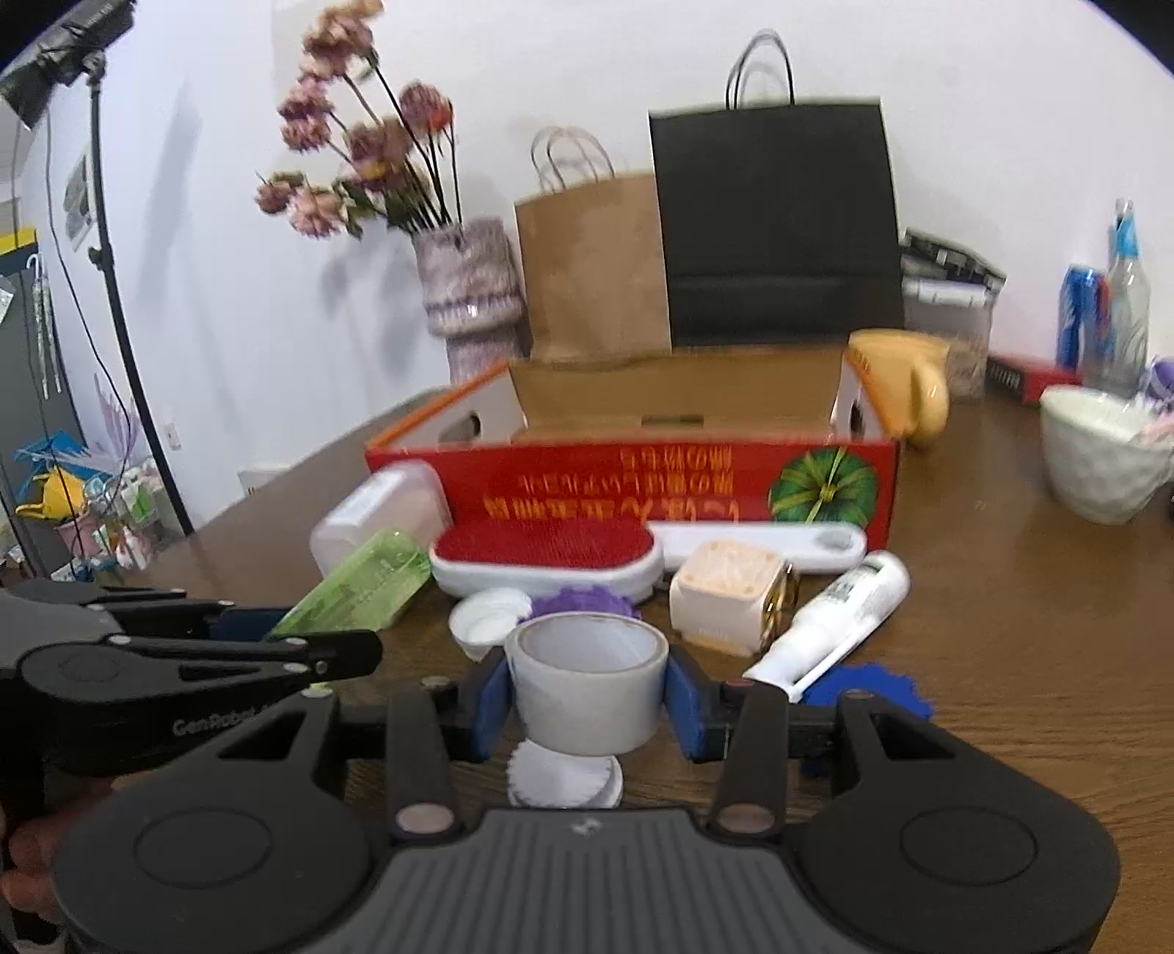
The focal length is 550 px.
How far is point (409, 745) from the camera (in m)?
0.073
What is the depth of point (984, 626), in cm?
21.1
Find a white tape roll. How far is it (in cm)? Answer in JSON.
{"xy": [587, 678], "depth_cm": 11.2}
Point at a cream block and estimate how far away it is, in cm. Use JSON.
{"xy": [726, 595], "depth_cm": 22.1}
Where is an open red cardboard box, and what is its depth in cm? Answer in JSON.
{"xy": [630, 478], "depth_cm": 29.4}
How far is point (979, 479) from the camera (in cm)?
33.1
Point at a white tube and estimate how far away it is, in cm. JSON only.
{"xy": [837, 616], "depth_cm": 20.5}
